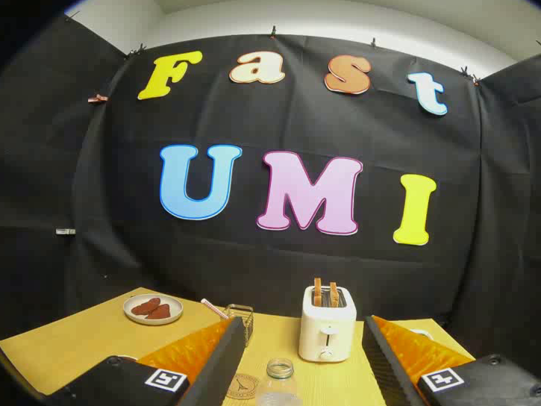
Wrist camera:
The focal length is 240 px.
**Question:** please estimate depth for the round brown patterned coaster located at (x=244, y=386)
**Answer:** I'd estimate 34.2 cm.

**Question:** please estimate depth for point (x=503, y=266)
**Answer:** I'd estimate 58.5 cm.

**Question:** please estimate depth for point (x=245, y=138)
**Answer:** I'd estimate 89.1 cm.

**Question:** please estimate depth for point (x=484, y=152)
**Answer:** I'd estimate 75.2 cm.

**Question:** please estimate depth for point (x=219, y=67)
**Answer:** I'd estimate 94.4 cm.

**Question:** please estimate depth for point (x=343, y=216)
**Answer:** I'd estimate 81.9 cm.

